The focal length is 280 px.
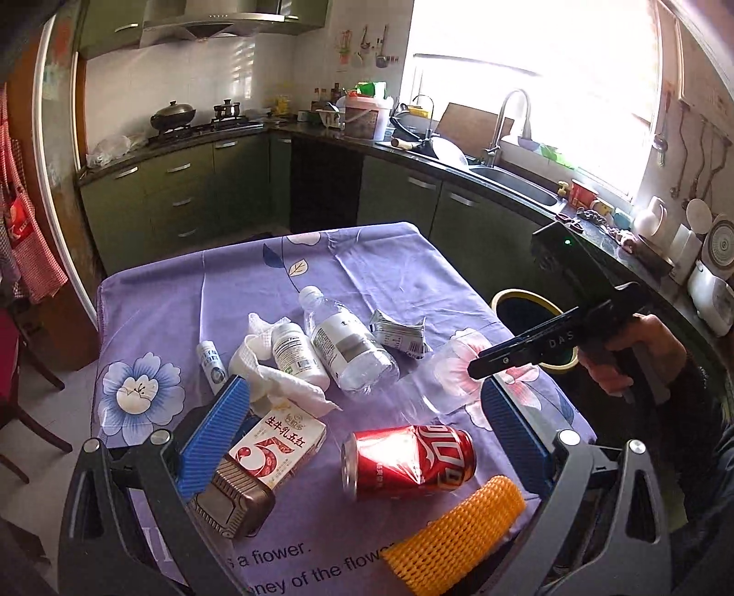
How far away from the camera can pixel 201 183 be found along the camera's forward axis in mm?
1422

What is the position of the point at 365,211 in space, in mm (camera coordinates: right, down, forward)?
(4, -411, 1261)

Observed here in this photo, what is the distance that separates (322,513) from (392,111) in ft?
5.93

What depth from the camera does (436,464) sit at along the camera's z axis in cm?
19.8

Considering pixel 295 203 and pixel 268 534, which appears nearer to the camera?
pixel 268 534

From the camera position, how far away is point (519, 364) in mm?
202

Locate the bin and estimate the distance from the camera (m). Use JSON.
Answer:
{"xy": [523, 305], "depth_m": 0.593}

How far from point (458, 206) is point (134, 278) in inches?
37.48

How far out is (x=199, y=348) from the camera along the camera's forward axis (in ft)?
0.94

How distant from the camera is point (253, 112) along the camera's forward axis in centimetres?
166.0

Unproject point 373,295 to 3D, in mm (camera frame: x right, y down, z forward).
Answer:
(14, -7, 440)

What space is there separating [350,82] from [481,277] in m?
1.65

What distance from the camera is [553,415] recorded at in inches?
11.69

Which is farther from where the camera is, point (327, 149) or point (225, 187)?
point (225, 187)

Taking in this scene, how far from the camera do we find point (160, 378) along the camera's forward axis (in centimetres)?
27.5

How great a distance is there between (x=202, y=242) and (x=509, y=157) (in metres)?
1.90

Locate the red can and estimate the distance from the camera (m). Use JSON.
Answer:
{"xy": [408, 461], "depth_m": 0.198}

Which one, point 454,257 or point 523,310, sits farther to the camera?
point 454,257

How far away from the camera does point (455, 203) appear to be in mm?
914
